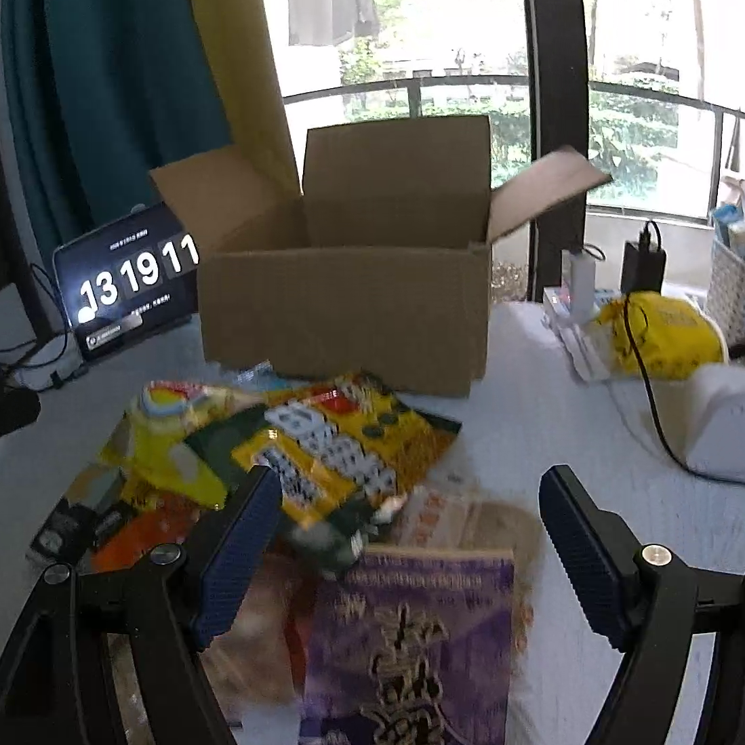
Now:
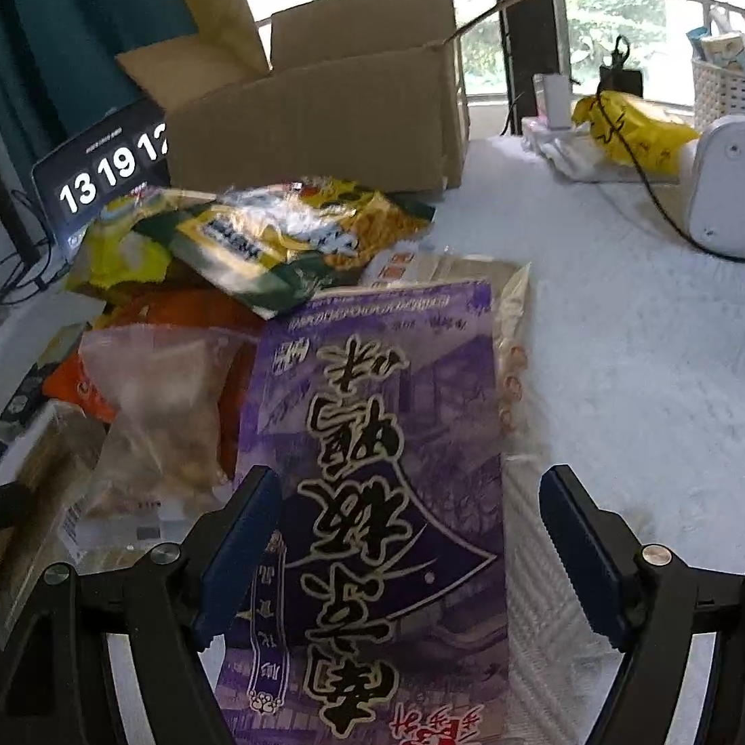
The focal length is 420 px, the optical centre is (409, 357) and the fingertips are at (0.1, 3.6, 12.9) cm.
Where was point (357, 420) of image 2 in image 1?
[408, 672]
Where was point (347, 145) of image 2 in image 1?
[379, 341]
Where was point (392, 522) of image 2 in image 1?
[431, 739]
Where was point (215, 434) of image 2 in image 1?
[287, 662]
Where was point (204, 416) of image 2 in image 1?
[275, 644]
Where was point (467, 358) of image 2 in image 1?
[491, 630]
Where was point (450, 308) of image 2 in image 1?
[482, 589]
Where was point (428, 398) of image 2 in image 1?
[461, 662]
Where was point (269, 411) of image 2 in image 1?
[333, 651]
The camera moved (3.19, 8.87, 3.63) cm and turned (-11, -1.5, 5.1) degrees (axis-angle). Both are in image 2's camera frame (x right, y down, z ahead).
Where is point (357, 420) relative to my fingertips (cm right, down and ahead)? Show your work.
Match in image 1: (408, 672)
Lens distortion: too large to triangulate
Depth ≈ 13.6 cm
Right of the camera = (x - centre x) * depth / focal length = (357 - 409) * 13.6 / 420 = -1.7 cm
Down from the camera = (y - centre y) * depth / focal length = (420 - 357) * 13.6 / 420 = 2.0 cm
From the fingertips = (right, down, depth) - fingertips = (-1.7, 2.0, 13.6) - (0.1, 3.6, 12.9) = (-1.8, -1.6, 0.7) cm
If I closed now, would that point be between the fingertips? maybe
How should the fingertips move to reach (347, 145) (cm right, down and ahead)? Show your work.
Match in image 1: (379, 341)
Lens distortion: too large to triangulate
Depth ≈ 29.3 cm
Right of the camera ≈ -4.8 cm
Down from the camera ≈ -16.4 cm
From the fingertips = (right, down, depth) - fingertips = (-4.8, -16.4, 29.3) - (0.1, 3.6, 12.9) = (-4.9, -20.0, 16.4) cm
If I closed now, would that point be between the fingertips? no
